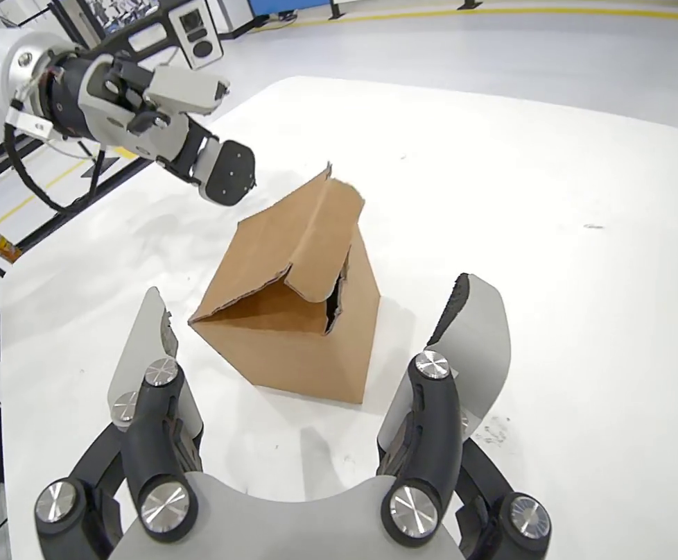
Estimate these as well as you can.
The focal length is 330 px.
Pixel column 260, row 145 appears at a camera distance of 45.8 cm.
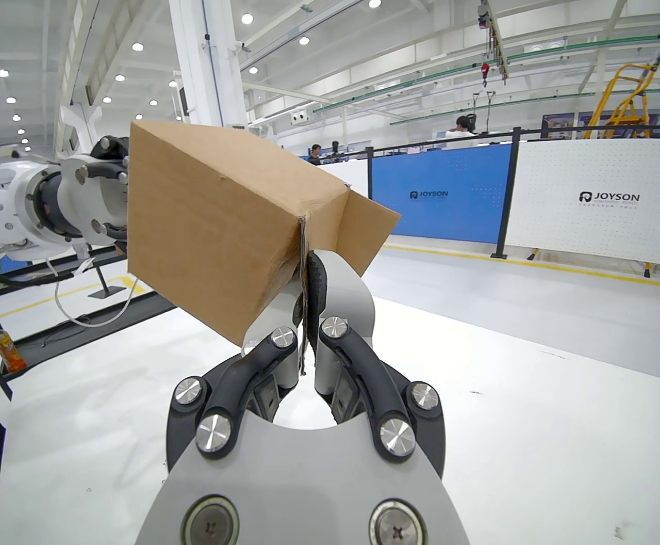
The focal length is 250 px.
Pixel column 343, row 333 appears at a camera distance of 8.0 cm.
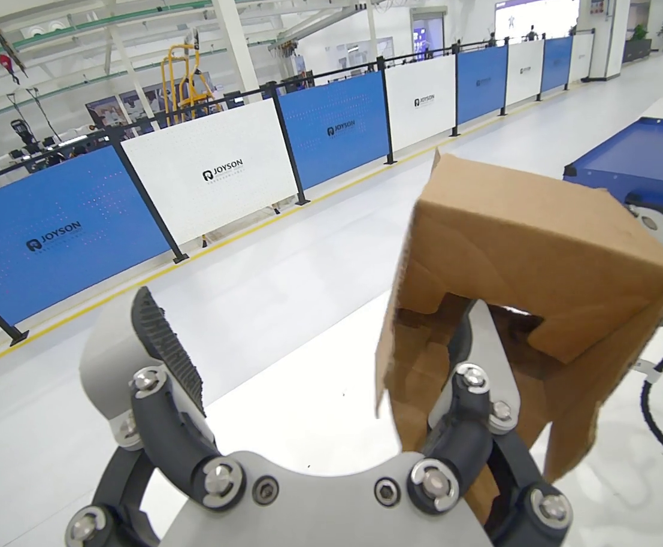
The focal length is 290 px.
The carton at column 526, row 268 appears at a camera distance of 10.8 cm.
